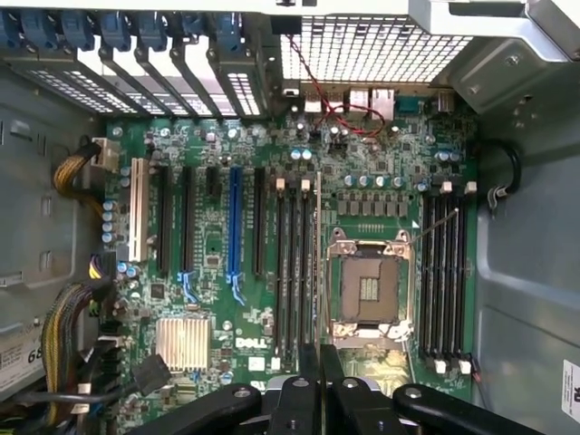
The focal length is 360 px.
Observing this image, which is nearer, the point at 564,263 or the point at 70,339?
the point at 564,263

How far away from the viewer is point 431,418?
0.09 meters

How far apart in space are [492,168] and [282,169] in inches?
6.74

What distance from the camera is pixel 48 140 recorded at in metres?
0.25

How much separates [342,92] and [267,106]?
6.2 cm

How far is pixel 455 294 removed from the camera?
0.30 metres

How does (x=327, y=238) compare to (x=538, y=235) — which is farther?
(x=327, y=238)

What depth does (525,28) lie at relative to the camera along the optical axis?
0.557 ft

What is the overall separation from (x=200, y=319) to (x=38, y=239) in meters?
0.14

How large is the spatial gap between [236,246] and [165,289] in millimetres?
74

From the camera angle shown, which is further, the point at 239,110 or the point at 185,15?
the point at 239,110

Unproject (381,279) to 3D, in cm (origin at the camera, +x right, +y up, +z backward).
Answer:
(7.9, -5.0, -30.5)

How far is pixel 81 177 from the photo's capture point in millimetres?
292

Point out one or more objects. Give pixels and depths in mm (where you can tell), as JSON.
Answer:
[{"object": "CPU socket", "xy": [369, 287], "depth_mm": 305}, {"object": "ram", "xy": [317, 264]}]

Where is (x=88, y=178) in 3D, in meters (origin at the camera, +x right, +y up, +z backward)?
(-0.170, 0.036, -0.299)

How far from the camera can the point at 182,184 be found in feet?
1.00

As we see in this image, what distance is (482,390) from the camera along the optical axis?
290mm

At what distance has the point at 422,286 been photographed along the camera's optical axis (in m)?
0.30
